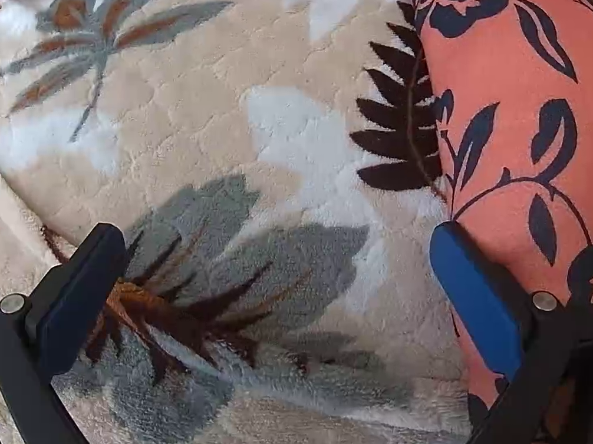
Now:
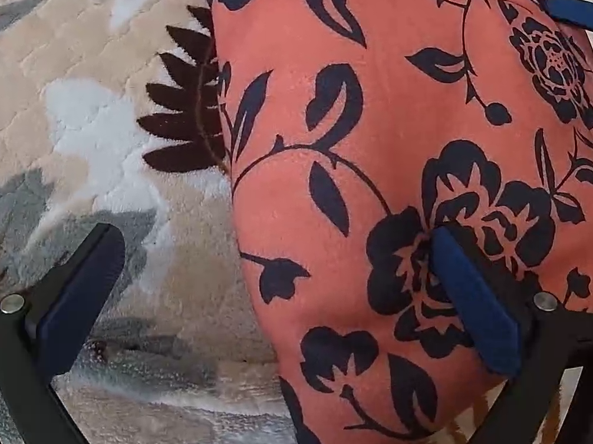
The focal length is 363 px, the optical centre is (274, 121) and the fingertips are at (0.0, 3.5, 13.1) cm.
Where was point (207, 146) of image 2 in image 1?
[420, 167]
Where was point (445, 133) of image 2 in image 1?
out of view
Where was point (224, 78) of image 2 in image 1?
[444, 105]
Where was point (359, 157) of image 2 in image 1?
[572, 190]
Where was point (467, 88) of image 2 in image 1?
out of view
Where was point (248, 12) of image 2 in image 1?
[466, 41]
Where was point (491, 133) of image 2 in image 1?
out of view
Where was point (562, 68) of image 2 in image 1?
out of view
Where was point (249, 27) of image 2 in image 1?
[470, 56]
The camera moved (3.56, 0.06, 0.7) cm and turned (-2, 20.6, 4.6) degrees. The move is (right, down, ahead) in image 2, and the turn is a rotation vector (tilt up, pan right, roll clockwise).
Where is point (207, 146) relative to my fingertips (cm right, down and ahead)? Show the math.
In image 1: (420, 167)
Lens distortion: too large to triangulate
Depth by eye ≈ 14.8 cm
Right of the camera = (x − centre x) × depth ÷ focal length = (207 − 274) × 14.8 ÷ 363 = -2.7 cm
Down from the camera = (y − centre y) × depth ÷ focal length = (146 − 121) × 14.8 ÷ 363 = 1.0 cm
From the fingertips = (right, down, depth) − fingertips = (-2.7, 1.0, 14.8) − (0.0, 3.5, 13.1) = (-2.7, -2.5, 1.7) cm
If I closed now, would that point be between the fingertips? no
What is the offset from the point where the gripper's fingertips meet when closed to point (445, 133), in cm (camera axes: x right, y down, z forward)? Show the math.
In image 1: out of view, so can't triangulate
Depth by eye ≈ 11.1 cm
Right of the camera ≈ 5.7 cm
Down from the camera ≈ 0.4 cm
From the fingertips = (right, down, depth) − fingertips = (5.7, 0.4, 11.1) − (0.0, 3.5, 13.1) = (5.7, -3.1, -2.0) cm
If I closed now, would that point be between the fingertips? no
